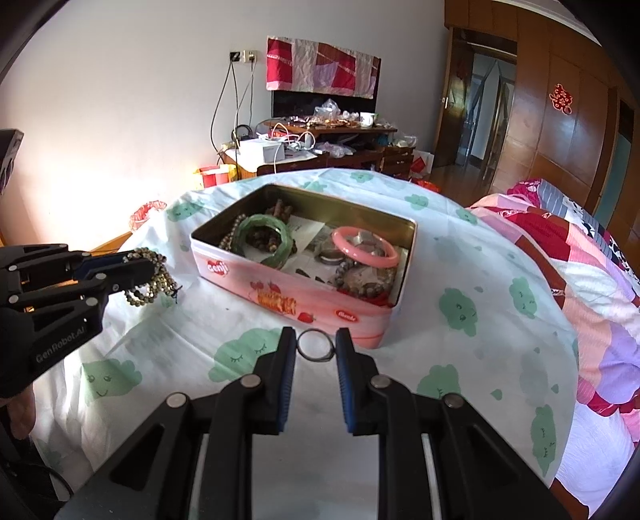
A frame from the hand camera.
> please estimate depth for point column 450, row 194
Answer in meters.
2.20 m
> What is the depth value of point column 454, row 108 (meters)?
2.35 m
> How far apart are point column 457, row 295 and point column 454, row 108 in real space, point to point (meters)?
3.57 m
